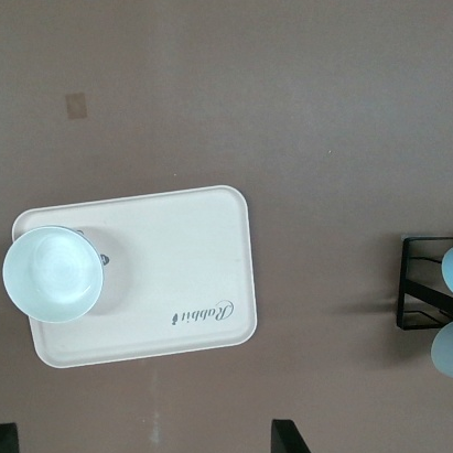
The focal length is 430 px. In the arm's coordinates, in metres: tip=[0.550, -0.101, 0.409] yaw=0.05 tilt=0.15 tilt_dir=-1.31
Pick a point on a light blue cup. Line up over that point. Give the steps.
Light blue cup: at (52, 271)
Where the gripper would land: (156, 243)
Error right in the image ~ -0.136 m
Error up in the image ~ -0.030 m
Image right, in the arm's axes = (cos(yaw), sin(yaw)) = (cos(0.05), sin(0.05)) = (0.999, 0.050)
Image up, in the arm's axes = (-sin(yaw), cos(yaw)) = (-0.050, 0.999)
Move = error right * image right + error up * image up = -0.136 * (0.999, 0.050) + (-0.030) * (-0.050, 0.999) = (-0.134, -0.037) m
Target = tip + move = (0.550, -0.101) + (-0.134, -0.037) = (0.416, -0.138) m
Length of the move = sqrt((-0.134)**2 + (-0.037)**2) = 0.139 m
Lined up already (within 0.02 m)? 0.139 >= 0.02, so no
